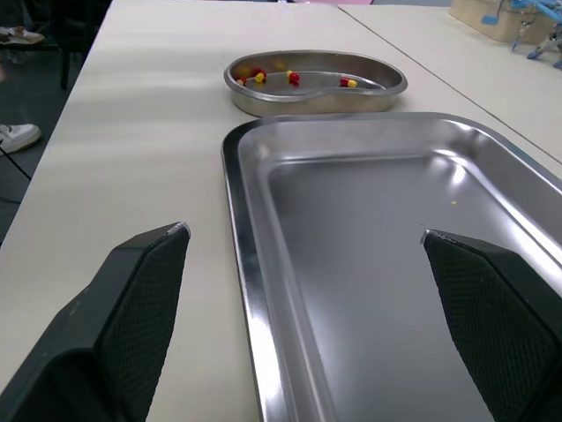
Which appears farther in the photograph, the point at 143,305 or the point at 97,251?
the point at 97,251

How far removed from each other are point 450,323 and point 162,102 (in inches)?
11.78

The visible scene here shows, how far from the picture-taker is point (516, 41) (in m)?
0.52

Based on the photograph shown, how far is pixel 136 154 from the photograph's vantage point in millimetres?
250

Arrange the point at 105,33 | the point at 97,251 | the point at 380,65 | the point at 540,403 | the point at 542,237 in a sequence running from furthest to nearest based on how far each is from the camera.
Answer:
1. the point at 105,33
2. the point at 380,65
3. the point at 542,237
4. the point at 97,251
5. the point at 540,403

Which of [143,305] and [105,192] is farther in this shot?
[105,192]

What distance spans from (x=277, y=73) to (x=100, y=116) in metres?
0.18

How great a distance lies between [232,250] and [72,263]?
0.08 m

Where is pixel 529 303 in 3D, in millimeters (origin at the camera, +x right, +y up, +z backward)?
(46, -17, -63)

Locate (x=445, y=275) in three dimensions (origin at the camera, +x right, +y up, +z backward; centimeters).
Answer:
(4.4, -1.7, -9.2)

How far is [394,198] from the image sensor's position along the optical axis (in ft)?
0.76

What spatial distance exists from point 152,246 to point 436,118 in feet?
0.83

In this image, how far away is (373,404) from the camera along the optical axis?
5.22 inches

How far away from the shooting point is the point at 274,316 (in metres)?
0.15

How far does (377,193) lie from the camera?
233 mm

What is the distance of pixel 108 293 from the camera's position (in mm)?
62

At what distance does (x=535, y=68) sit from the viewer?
46.2cm

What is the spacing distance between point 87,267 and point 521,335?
7.20 inches

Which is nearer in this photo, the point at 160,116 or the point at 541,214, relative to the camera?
the point at 541,214

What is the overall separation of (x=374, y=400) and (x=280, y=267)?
73mm

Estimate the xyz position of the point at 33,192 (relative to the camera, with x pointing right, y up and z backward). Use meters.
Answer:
(-0.155, 0.011, -0.215)

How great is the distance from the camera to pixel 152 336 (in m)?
0.07

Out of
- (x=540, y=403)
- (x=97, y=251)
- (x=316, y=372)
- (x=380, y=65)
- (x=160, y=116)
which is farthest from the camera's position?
(x=380, y=65)
